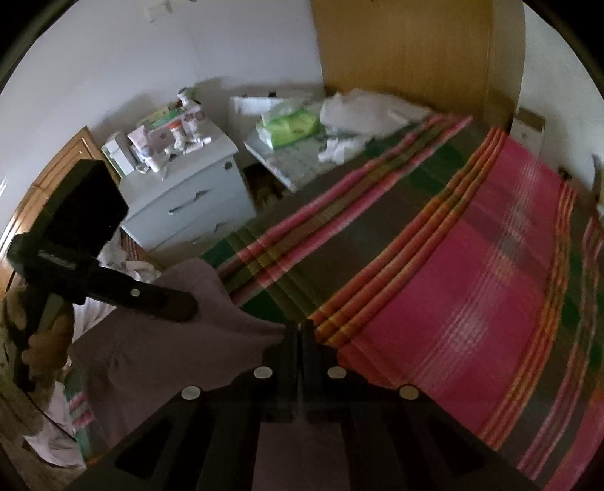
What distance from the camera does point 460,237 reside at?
6.25 inches

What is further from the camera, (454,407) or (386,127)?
(386,127)

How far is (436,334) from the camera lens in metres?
0.126

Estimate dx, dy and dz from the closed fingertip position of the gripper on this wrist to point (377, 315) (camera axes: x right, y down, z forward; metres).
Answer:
(0.049, -0.004, 0.010)

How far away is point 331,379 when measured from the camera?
76 mm

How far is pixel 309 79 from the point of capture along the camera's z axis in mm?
894

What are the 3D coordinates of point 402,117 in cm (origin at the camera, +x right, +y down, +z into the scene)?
(17.8, -25.3, 31.0)

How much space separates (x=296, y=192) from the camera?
211 millimetres

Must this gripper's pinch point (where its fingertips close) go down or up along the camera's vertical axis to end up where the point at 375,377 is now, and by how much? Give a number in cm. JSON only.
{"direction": "down", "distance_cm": 2.9}

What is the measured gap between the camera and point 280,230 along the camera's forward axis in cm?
18.5

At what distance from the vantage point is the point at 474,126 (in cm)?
23.7

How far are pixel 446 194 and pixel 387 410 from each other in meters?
0.205

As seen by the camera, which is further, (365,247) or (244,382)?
(365,247)

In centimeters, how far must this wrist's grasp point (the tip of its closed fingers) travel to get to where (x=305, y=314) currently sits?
1.9

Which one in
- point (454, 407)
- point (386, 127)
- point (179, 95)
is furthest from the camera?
point (179, 95)

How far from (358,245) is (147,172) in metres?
0.718

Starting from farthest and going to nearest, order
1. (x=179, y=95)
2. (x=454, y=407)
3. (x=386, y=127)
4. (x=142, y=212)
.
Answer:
(x=179, y=95) > (x=142, y=212) > (x=386, y=127) > (x=454, y=407)

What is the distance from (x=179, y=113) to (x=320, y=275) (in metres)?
0.825

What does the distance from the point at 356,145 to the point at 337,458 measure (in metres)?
0.444

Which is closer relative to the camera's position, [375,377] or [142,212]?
[375,377]

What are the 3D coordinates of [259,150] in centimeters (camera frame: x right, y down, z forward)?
(-9.6, -28.0, 51.0)

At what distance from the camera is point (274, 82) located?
32.93 inches

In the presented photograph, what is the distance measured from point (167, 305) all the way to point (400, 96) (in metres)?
0.947

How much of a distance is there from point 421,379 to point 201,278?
0.153 metres

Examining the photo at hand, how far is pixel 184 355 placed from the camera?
11.8cm

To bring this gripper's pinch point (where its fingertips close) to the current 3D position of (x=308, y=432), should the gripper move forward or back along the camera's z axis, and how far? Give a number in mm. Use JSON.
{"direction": "back", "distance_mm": 34}

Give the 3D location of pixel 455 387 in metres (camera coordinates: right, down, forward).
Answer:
(0.096, 0.076, 0.105)
